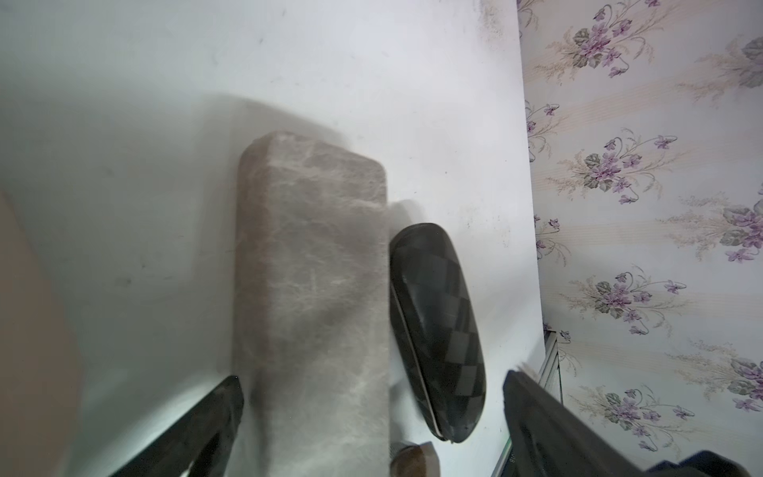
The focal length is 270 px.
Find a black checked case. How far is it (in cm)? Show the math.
Pixel: (437, 322)
Edge pixels: (407, 226), (464, 440)
Apparent span = √((464 - 407)² + (440 - 226)²) = 221 px
Physical span ≈ 15.2 cm
Depth = focal length · physical span / apparent span = 270 · 15.2 / 221 = 18.6 cm
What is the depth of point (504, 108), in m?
0.392
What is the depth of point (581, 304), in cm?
56.2
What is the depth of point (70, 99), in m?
0.081
